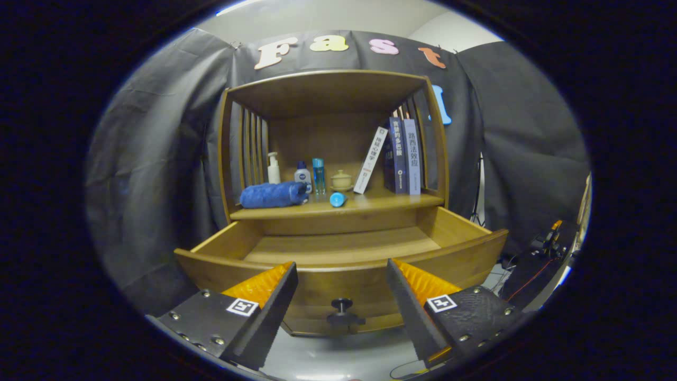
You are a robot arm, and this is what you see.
**Question:** Find the distance between the white pump bottle @ <273, 169> and the camera. (in mm) Answer in JSON.
**Answer:** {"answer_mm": 589}

**Question:** Tell me the distance from the camera to the rolled blue towel @ <274, 194>. (in mm) Answer in JSON.
**Answer:** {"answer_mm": 415}

**Question:** Looking at this photo, what's the depth of the surface at <222, 154>, in mm? Answer in JSON.
**Answer:** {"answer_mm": 331}

**Question:** What is the distance between the camera and the surface at <246, 214>, in mm? Answer in JSON.
**Answer:** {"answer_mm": 385}

**Question:** From where this photo was taken, how far away is the countertop @ <381, 203>, in mm? Answer in JSON.
**Answer:** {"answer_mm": 414}

